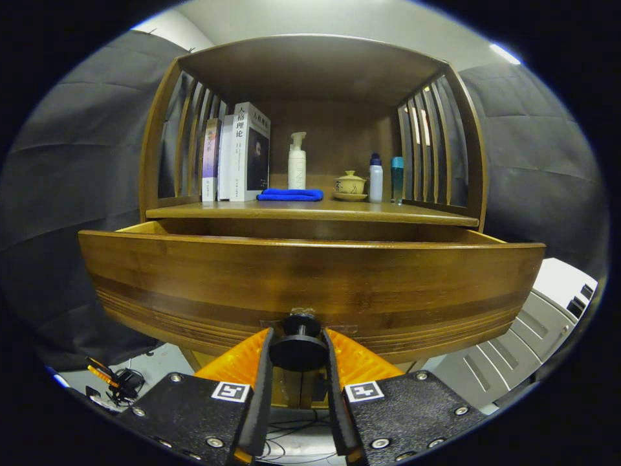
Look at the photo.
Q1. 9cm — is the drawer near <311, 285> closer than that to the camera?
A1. No.

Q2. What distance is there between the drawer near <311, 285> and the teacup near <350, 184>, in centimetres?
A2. 38.8cm.

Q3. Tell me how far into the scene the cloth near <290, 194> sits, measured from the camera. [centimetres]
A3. 45.0cm.

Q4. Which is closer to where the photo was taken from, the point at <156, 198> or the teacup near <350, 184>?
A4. The point at <156, 198>.

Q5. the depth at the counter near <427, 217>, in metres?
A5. 0.262m.

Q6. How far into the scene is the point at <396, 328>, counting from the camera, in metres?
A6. 0.144m.

